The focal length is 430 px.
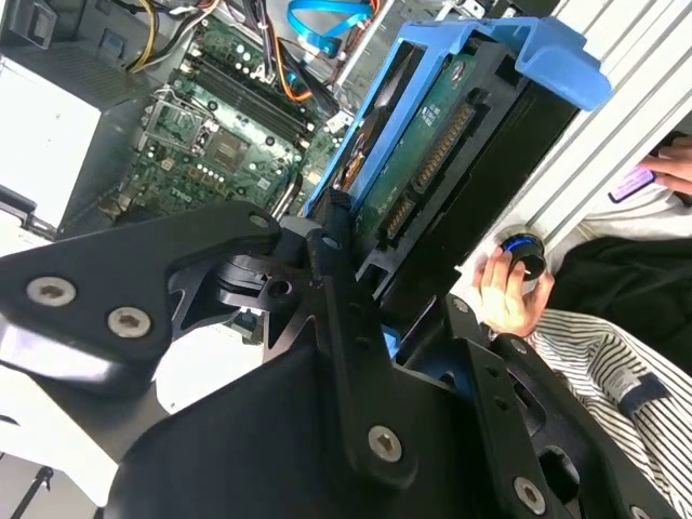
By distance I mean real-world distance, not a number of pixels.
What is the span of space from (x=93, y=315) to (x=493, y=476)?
6.7 cm

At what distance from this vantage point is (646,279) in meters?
0.785

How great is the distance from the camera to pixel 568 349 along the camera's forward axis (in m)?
0.896

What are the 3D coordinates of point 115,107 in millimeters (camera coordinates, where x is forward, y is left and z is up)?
(382, 205, 135)

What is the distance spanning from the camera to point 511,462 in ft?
0.234

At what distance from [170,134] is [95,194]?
0.108 metres

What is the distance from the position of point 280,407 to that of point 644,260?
0.922 m

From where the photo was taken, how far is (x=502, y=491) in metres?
0.065

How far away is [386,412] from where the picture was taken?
0.228 ft

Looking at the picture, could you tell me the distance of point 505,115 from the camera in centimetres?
10.4

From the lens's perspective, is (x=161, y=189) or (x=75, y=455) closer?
(x=75, y=455)

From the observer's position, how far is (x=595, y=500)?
0.270ft

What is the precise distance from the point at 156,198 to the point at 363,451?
0.549 metres

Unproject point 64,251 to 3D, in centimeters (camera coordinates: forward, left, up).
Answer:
(7.2, 4.8, 0.1)

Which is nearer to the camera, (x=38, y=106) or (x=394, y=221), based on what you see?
(x=394, y=221)

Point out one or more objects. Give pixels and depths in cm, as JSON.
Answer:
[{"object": "disk", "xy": [427, 150], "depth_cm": 11.5}]

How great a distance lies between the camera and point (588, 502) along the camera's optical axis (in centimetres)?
8.3

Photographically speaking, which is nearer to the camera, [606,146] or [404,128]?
[404,128]
